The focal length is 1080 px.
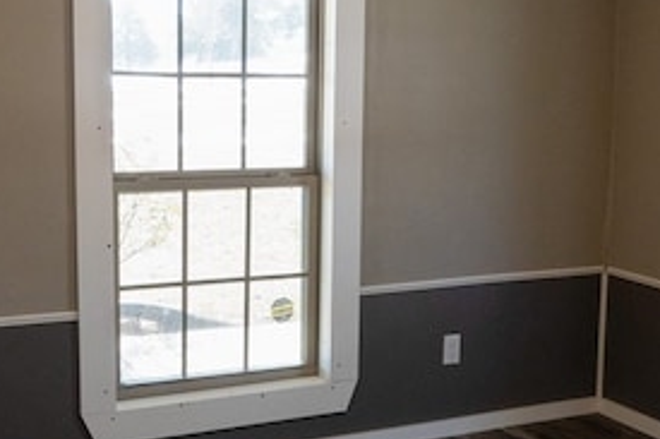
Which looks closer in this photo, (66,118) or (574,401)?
(66,118)

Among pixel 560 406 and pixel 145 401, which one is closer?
pixel 145 401

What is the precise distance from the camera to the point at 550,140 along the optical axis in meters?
4.34

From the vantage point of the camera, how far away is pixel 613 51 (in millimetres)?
4406

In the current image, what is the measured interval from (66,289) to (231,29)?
1051mm

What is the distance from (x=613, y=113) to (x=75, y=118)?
219 centimetres

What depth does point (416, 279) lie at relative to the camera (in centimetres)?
418

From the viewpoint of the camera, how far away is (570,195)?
441cm

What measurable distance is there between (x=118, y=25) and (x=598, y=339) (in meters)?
2.36

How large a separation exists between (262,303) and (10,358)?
2.97ft

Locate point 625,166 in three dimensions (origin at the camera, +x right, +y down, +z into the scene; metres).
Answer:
(1.22, -0.22, 4.39)

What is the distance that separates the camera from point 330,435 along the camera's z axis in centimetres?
410

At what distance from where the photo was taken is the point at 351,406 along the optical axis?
4.12 metres

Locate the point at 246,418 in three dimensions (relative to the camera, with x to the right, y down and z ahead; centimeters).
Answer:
(-30, 72, 393)

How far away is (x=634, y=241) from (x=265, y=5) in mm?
1775

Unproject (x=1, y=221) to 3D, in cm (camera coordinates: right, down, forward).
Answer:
(-104, 1, 352)

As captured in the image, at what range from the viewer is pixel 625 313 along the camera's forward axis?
4414mm

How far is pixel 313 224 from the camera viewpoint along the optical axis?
405 cm

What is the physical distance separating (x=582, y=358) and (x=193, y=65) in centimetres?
206

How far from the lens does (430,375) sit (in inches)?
168

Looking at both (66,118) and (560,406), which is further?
(560,406)
